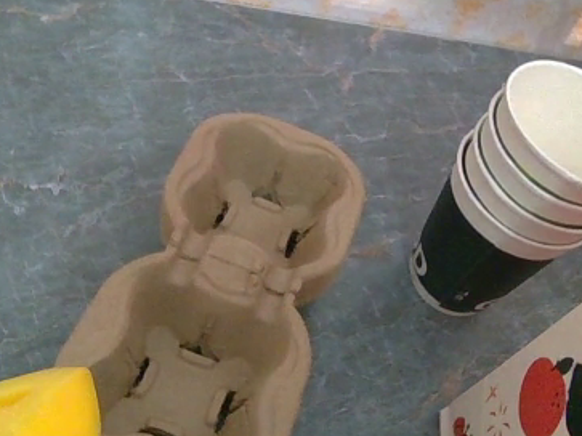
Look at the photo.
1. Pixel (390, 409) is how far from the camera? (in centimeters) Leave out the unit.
37.3
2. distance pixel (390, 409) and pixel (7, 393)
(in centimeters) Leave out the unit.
31.5
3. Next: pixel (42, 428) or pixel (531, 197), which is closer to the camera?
pixel (42, 428)
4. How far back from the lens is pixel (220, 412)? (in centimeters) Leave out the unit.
32.0
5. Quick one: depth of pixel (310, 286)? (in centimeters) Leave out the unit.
33.7
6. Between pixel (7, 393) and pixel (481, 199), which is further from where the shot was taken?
pixel (481, 199)
